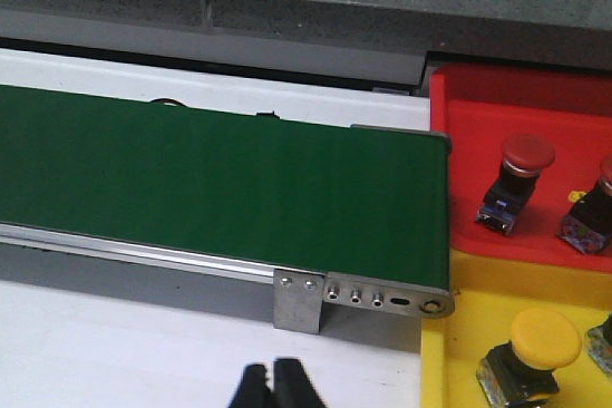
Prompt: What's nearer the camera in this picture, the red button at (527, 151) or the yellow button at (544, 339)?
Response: the yellow button

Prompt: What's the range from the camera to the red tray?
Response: 22.3 inches

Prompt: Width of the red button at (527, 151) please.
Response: 1.4 inches

